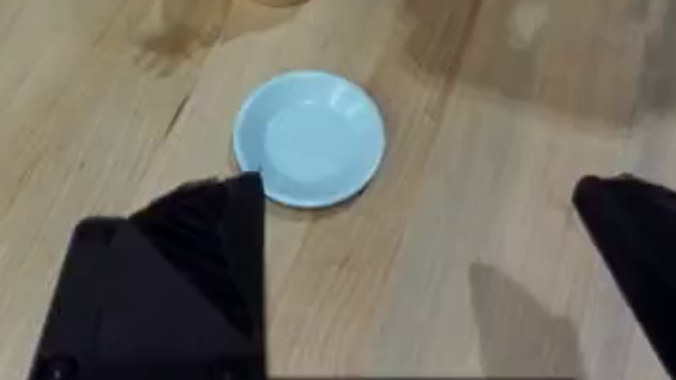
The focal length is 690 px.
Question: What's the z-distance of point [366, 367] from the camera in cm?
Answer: That's 32.5 centimetres.

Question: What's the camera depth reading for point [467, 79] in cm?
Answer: The camera is 38.7 centimetres from point [467, 79].

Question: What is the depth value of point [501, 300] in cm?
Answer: The camera is 34.1 centimetres from point [501, 300].

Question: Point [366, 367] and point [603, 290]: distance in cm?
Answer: 12.0 centimetres

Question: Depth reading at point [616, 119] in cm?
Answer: Approximately 38.3 centimetres.

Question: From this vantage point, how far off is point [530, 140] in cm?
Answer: That's 37.6 centimetres.

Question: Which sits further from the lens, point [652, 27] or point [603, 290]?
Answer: Point [652, 27] is deeper.

